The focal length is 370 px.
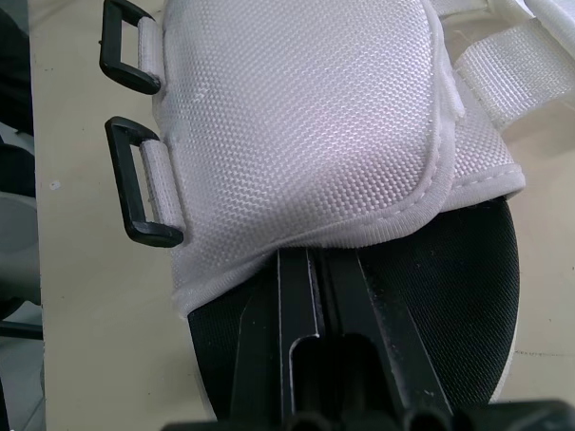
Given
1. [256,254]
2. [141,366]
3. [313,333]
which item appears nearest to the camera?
[313,333]

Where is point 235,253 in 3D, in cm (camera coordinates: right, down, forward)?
(-1.2, 0.9, 8.6)

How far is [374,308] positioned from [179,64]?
8.6 cm

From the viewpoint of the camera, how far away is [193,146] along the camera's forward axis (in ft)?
0.32

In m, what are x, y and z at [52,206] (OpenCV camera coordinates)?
(-0.106, -0.004, 0.166)

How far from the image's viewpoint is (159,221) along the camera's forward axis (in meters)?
0.09

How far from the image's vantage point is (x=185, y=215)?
0.09 m

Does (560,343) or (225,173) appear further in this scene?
(560,343)

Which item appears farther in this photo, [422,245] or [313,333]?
[422,245]

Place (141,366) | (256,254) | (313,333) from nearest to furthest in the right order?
(313,333)
(256,254)
(141,366)

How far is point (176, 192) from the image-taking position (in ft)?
0.31

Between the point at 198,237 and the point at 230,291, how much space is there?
16 mm

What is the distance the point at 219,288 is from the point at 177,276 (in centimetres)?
1.3

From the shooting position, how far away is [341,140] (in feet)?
0.27

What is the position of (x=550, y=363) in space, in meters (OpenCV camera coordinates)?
(0.092, 0.052, 0.128)

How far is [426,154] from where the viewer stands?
82 mm

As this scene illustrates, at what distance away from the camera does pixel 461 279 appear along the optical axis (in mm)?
90

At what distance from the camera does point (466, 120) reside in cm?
9.0

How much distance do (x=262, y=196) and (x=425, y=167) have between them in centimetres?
3.6

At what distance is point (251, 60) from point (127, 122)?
0.04m

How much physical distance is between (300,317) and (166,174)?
0.176ft

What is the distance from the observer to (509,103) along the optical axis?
10.2 cm
